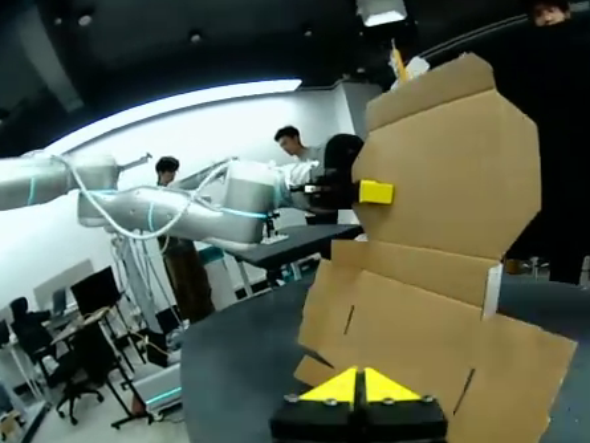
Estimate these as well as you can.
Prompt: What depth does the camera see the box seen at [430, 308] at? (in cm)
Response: Roughly 21.8 centimeters.

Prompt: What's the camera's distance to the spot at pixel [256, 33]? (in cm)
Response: Roughly 282.6 centimeters.

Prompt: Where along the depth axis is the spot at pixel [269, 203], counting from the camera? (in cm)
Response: Roughly 52.7 centimeters.

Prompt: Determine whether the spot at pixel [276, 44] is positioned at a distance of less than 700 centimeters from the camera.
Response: Yes.

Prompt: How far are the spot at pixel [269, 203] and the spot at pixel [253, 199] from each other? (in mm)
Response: Roughly 36 millimeters.

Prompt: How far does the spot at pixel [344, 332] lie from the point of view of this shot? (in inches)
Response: Roughly 12.9 inches.

